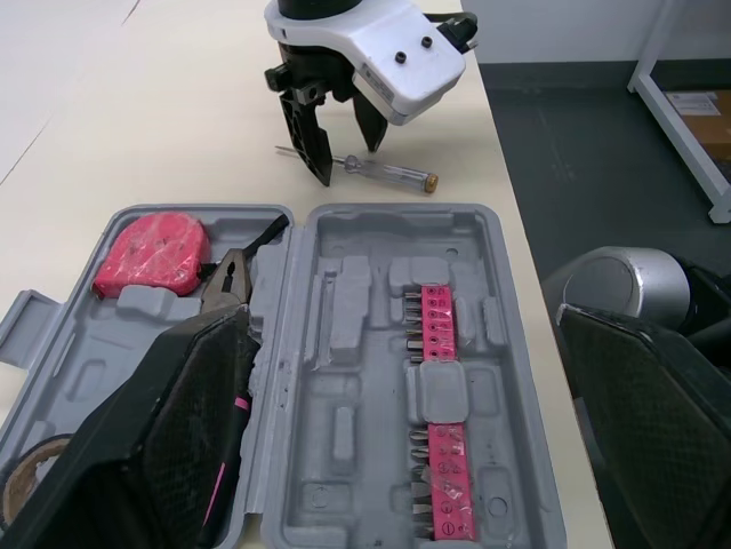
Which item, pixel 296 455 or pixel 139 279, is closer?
pixel 296 455

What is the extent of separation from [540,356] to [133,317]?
0.23 metres

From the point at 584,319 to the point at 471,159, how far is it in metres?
0.27

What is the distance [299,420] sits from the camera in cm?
20.9

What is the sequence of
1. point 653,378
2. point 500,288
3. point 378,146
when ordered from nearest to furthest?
point 653,378
point 500,288
point 378,146

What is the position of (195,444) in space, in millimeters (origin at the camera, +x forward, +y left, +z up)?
(70, 27, -26)

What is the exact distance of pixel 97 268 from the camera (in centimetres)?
26.6

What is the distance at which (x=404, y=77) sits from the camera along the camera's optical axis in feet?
0.75

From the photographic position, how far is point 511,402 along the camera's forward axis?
0.709 feet

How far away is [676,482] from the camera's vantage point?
0.215 feet

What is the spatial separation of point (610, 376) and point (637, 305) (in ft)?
0.88

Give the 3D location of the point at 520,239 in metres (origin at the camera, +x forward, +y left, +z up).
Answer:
(0.291, -0.099, 0.024)

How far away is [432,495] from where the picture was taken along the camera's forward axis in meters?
0.19

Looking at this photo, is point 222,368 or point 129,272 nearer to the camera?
point 222,368

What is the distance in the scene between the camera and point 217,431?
79mm

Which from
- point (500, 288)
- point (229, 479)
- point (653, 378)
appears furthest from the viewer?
point (500, 288)

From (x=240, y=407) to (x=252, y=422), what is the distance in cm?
1.1

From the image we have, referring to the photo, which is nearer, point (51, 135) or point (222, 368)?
point (222, 368)

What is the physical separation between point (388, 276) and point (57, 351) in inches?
7.02

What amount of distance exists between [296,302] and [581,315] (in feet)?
0.56

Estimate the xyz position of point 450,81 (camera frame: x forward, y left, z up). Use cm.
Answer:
(23.8, -4.4, 10.3)

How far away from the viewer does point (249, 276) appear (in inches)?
10.49

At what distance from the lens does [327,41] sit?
0.762 feet
